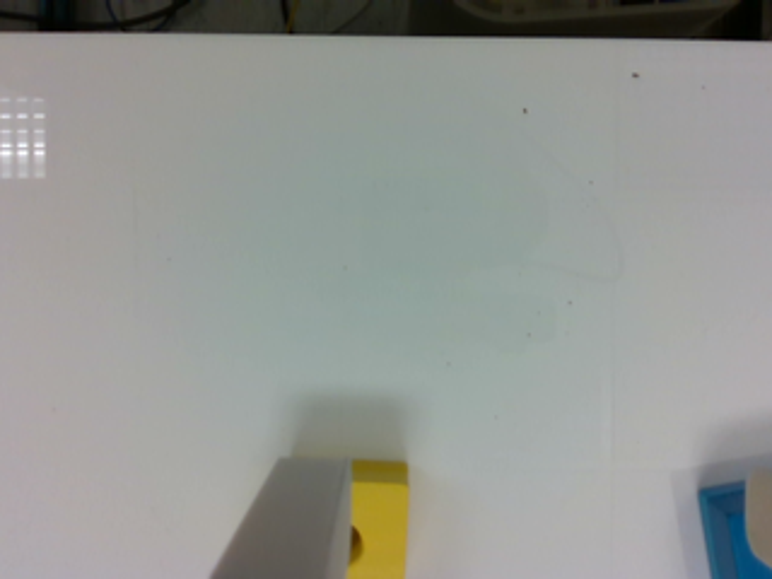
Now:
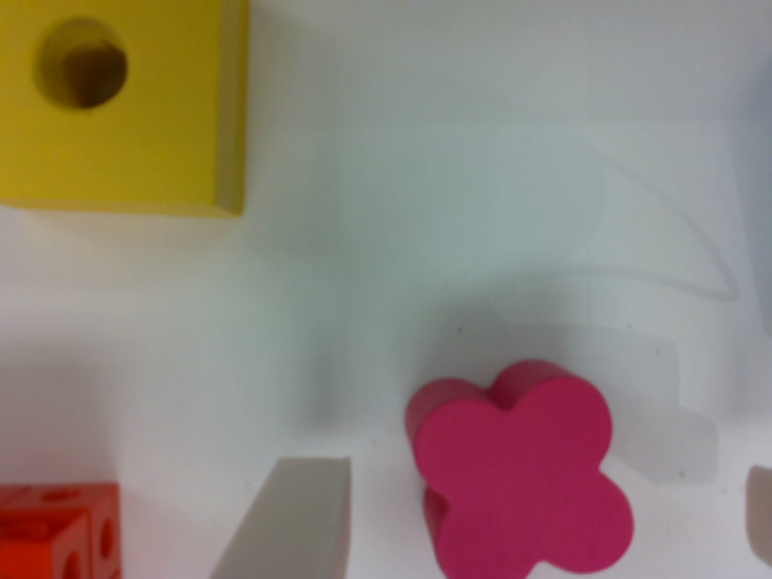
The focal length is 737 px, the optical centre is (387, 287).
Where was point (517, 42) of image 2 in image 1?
[549, 488]
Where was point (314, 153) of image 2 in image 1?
[440, 546]
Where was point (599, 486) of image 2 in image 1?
out of view
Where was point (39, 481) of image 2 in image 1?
out of view
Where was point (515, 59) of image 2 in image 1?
[548, 497]
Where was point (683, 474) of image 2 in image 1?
out of view
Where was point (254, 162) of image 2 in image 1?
[407, 551]
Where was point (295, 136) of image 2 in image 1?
[429, 537]
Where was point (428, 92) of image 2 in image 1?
[501, 514]
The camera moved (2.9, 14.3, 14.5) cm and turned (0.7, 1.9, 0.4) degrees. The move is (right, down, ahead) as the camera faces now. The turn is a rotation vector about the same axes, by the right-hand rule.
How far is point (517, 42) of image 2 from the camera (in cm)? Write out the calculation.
In image 1: (549, 488)
Lens distortion: small
Corrected for the turn = (549, 488) rotated by (-0.7, -1.9, -0.4) degrees = (525, 495)
Disparity in y = 495 − 42 = 453 px
Pixels from centre = 495 − 287 = 208 px
Depth = (focal length × move down − pixels from centre × move ahead) ÷ disparity = (737 × 14.3 − 208 × 14.5) ÷ 453 = (10539.1 − 3016) ÷ 453 = 7523.1 ÷ 453 = 16.6 cm
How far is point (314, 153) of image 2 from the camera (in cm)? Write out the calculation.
In image 1: (440, 546)
Lens distortion: small
Corrected for the turn = (440, 546) rotated by (-0.7, -1.9, -0.4) degrees = (418, 555)
Disparity in y = 555 − 153 = 402 px
Pixels from centre = 555 − 287 = 268 px
Depth = (focal length × move down − pixels from centre × move ahead) ÷ disparity = (737 × 14.3 − 268 × 14.5) ÷ 402 = (10539.1 − 3886) ÷ 402 = 6653.1 ÷ 402 = 16.6 cm
